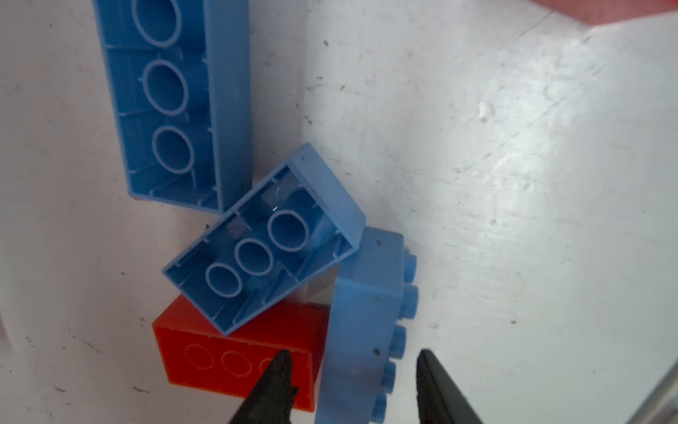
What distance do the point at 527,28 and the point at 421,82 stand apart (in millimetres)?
30

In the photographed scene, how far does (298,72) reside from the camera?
3.66 inches

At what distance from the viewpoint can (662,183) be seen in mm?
83

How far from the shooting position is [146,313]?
0.156 meters

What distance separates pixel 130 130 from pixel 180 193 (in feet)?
0.068

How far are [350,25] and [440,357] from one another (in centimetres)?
12.4

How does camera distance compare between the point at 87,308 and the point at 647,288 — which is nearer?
the point at 647,288

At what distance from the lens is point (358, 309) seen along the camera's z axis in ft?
0.282

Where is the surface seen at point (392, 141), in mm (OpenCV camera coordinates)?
(17, -22, 95)

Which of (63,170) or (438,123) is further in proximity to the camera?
(63,170)

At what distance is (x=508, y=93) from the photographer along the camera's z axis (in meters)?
0.083

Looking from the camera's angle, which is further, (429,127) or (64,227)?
(64,227)

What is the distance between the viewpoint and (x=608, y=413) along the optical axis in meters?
0.121

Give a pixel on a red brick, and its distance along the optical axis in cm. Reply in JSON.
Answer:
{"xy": [220, 353], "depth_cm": 12.2}

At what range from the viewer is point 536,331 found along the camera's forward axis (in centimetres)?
11.3

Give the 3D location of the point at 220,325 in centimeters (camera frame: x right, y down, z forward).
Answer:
(-4.2, 3.8, 11.1)

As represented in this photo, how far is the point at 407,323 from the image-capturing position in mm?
124

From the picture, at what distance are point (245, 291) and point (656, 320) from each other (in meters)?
0.147
